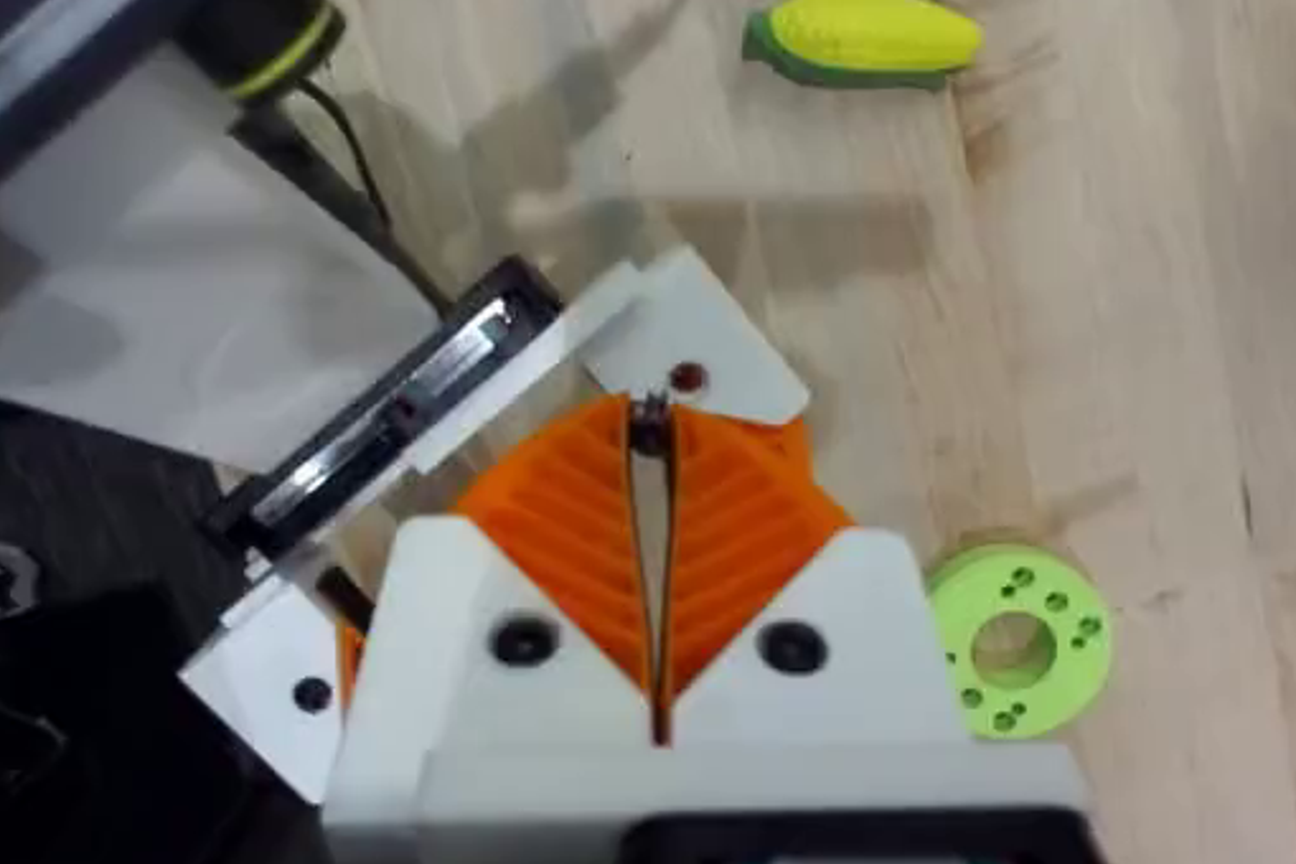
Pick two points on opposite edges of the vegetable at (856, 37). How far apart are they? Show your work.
True span ≈ 9.4 cm
Edges: (743, 35), (982, 41)
Span in pixels = √((982 − 743)² + (41 − 35)²) = 239 px
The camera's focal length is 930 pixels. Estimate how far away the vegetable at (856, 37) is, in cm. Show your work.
Depth = focal length × true span / span in pixels = 930 × 9.4 / 239 = 36.6 cm
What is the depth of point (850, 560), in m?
0.130
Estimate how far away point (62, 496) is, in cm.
133.2
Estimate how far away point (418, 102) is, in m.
0.392
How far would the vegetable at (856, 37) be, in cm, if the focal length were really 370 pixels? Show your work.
Depth = focal length × true span / span in pixels = 370 × 9.4 / 239 = 14.6 cm
